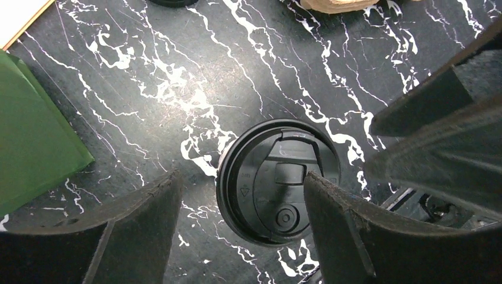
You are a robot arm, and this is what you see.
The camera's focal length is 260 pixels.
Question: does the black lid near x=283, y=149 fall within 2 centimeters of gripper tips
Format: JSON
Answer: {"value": false}

